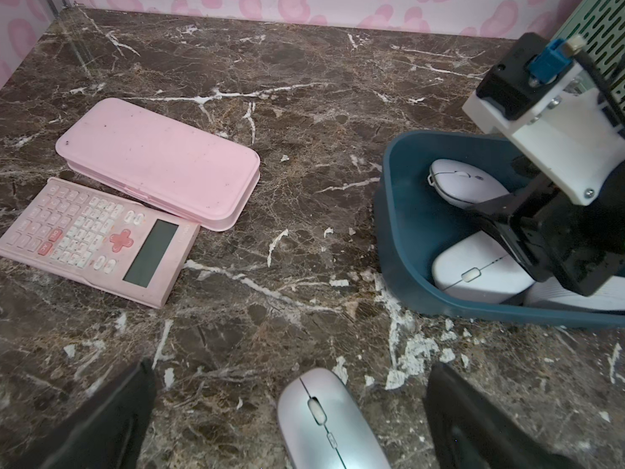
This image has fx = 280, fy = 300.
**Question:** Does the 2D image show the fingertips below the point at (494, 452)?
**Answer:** no

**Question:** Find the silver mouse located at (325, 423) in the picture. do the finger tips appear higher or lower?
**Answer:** higher

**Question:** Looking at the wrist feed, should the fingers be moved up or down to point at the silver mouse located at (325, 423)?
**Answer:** down

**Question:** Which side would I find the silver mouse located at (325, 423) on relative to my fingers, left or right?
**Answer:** right

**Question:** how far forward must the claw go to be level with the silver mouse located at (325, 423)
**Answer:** 0.051m

